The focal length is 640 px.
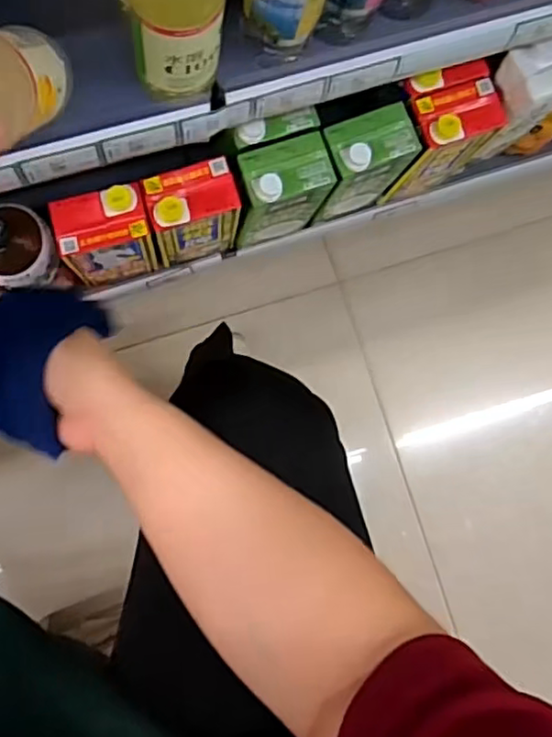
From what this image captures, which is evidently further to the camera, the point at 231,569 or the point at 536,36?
the point at 536,36

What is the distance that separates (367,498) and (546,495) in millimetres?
317

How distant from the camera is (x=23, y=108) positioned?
0.318m

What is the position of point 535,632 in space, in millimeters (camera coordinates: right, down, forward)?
(379, 385, 1012)

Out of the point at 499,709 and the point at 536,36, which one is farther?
the point at 536,36

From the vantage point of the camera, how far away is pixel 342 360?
96.1cm

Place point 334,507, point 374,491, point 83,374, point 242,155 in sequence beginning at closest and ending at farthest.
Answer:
1. point 83,374
2. point 334,507
3. point 242,155
4. point 374,491

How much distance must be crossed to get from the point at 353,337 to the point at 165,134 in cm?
52.9

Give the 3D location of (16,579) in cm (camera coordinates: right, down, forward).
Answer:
(-39.0, 31.5, 96.6)

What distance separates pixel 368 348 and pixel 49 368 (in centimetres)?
71.6

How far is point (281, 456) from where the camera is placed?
1.570 feet

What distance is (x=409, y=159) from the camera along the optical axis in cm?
68.4

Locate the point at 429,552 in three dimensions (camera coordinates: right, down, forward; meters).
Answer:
(0.229, 0.274, 1.010)

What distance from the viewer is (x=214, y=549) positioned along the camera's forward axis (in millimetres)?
366

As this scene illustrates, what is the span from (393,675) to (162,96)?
41.8 cm

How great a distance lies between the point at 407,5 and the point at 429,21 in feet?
0.076

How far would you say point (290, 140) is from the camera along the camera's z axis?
0.649 meters

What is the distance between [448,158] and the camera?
0.737 meters

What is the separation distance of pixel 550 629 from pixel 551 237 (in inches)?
27.15

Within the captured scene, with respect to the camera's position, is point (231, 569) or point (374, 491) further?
point (374, 491)

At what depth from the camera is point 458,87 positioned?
2.197ft

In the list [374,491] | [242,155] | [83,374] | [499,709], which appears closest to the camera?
[499,709]

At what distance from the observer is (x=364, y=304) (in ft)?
3.445
